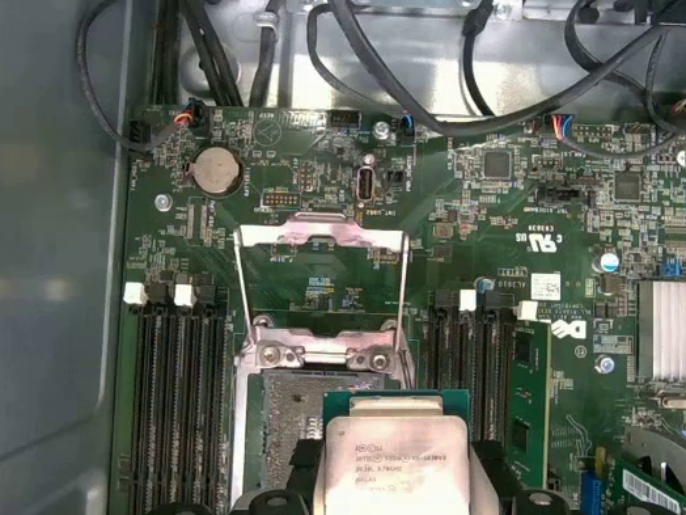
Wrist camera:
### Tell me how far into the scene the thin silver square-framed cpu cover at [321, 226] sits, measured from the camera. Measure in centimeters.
22.2 centimeters.

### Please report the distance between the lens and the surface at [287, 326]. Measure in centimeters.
The depth is 22.7 centimeters.

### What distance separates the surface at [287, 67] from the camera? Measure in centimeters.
About 25.0 centimeters.

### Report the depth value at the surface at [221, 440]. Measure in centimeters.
Depth: 22.4 centimeters.

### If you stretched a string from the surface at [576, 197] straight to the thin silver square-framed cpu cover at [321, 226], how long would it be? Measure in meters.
roughly 0.108 meters

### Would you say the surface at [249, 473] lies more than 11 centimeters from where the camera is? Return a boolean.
true

